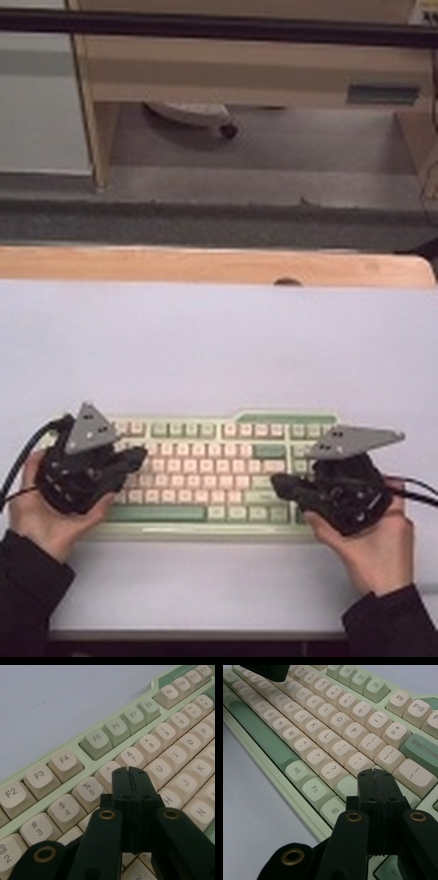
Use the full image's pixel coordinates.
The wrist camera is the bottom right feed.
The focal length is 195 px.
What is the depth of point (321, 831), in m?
0.132
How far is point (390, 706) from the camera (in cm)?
16.7
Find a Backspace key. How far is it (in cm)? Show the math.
Pixel: (427, 756)
Endpoints: (421, 765), (435, 744)
Span in pixels = sqrt((435 - 421)^2 + (765 - 744)^2) = 25 px
Physical span ≈ 1.8 cm
Distance = focal length * physical span / span in pixels = 195 * 1.8 / 25 = 14.0 cm
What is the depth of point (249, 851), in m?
0.154
